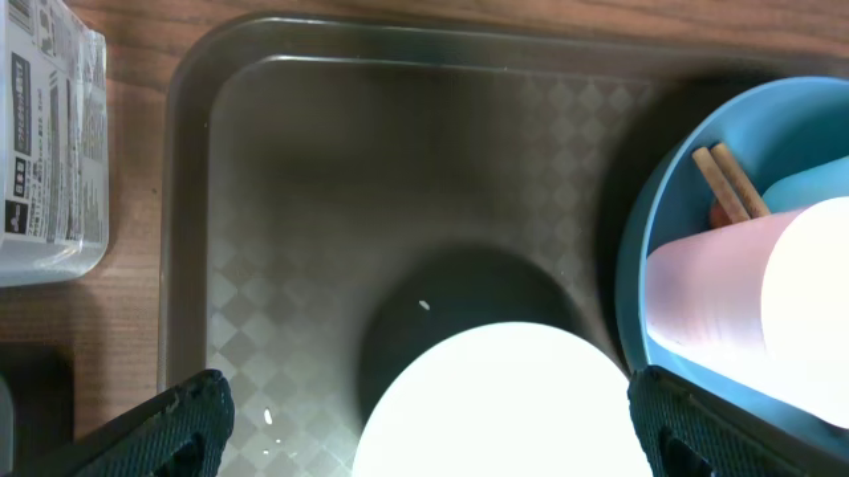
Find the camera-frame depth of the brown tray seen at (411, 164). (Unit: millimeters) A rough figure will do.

209

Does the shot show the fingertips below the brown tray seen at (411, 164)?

yes

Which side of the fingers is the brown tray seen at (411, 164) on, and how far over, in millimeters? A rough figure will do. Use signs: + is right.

-7

